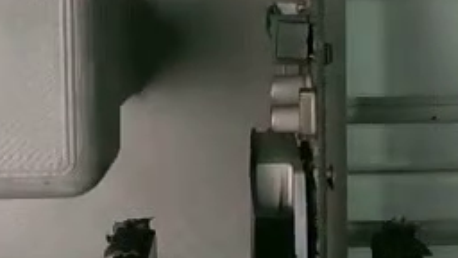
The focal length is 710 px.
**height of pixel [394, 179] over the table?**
0 cm

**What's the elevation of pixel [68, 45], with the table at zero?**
14 cm

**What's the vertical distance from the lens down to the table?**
22 cm

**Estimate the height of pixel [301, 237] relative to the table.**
8 cm

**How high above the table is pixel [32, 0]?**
14 cm

